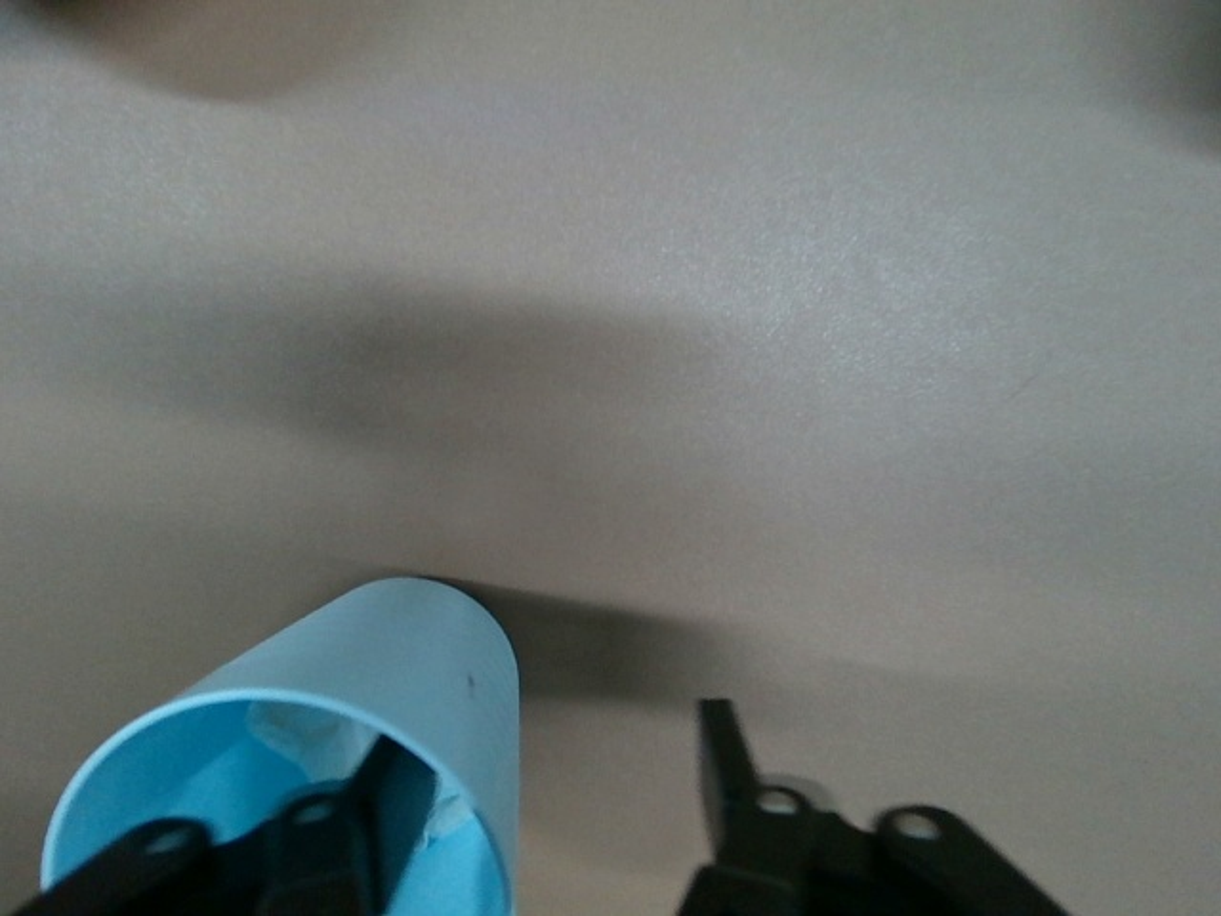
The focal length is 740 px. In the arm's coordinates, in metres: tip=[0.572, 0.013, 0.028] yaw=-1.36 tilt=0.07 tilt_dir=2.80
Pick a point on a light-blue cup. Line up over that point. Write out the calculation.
Light-blue cup: at (405, 659)
Where the gripper would land: (577, 665)
Error right in the picture ≈ -0.028 m
Error up in the picture ≈ 0.026 m
Picture right, in the arm's axes = (cos(yaw), sin(yaw)) = (cos(-1.36), sin(-1.36)) = (0.209, -0.978)
Picture up, in the arm's axes = (-sin(yaw), cos(yaw)) = (0.978, 0.209)
Move = error right × picture right + error up × picture up = -0.028 × (0.209, -0.978) + 0.026 × (0.978, 0.209) = (0.020, 0.033) m
Target = tip + move = (0.572, 0.013) + (0.020, 0.033) = (0.592, 0.046) m
Distance to move = √(0.020² + 0.033²) = 0.039 m
Lined up before moving (within 0.02 m)? 0.039 ≥ 0.02, so no
